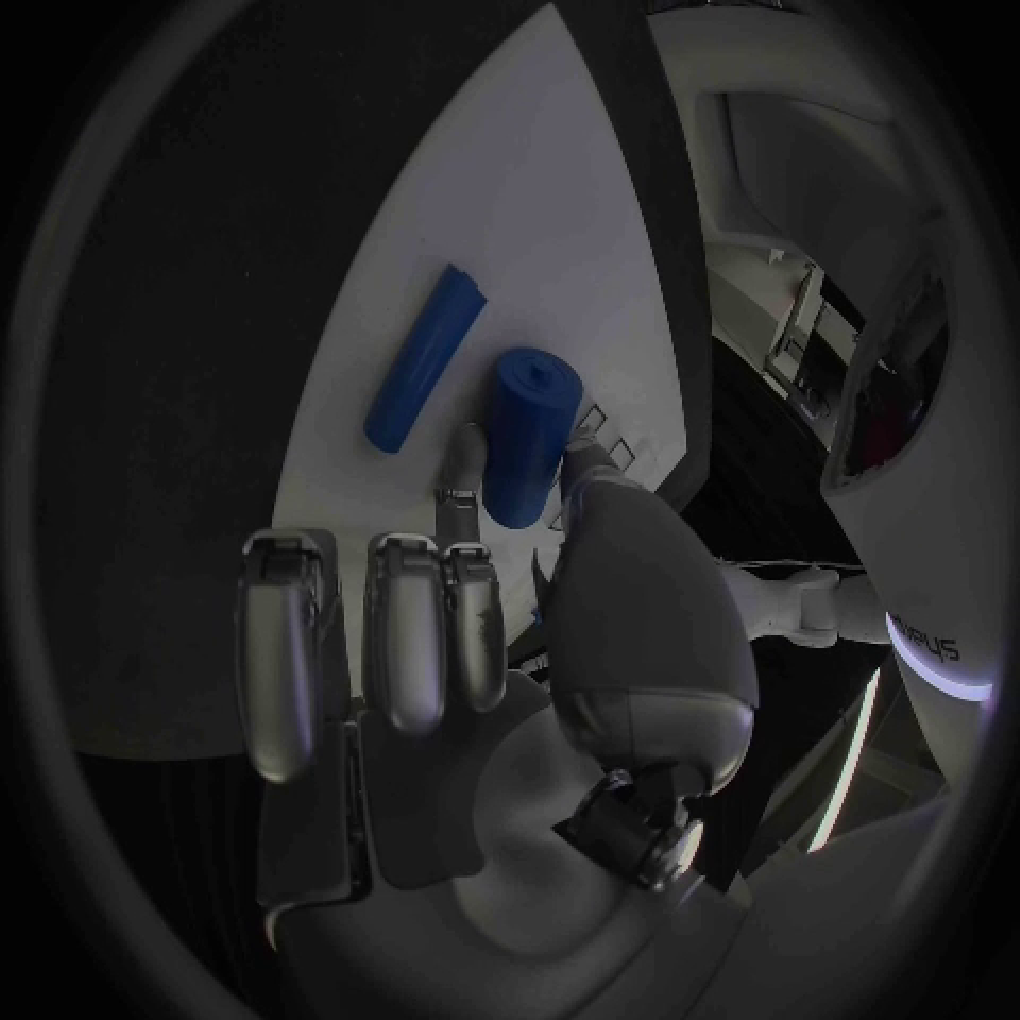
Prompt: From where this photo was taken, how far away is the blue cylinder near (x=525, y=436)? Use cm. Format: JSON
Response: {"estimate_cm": 10.2}

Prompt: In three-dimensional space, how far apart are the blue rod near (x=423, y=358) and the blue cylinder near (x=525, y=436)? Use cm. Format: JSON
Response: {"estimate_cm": 4.2}

